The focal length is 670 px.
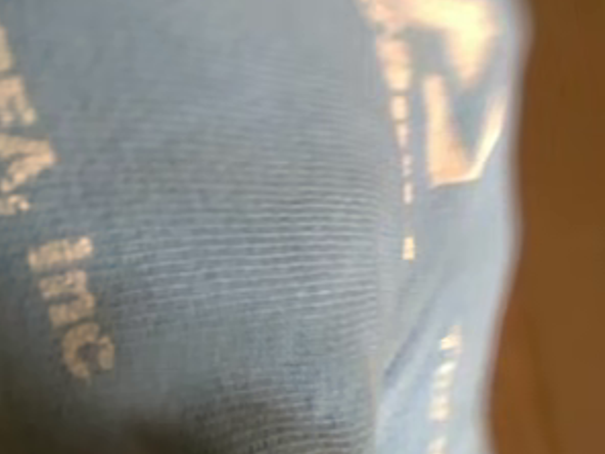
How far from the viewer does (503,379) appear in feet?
1.37

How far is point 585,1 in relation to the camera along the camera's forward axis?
268 millimetres

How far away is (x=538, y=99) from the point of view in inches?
12.30

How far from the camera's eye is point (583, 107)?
29.7 cm

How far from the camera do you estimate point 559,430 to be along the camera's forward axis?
0.46 m

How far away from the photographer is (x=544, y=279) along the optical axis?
1.244ft

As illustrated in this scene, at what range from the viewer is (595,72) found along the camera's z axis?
284mm

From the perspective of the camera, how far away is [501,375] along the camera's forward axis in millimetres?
415

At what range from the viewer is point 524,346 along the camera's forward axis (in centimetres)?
42.2

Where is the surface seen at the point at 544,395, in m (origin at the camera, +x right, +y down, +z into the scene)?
(0.155, 0.108, 0.444)
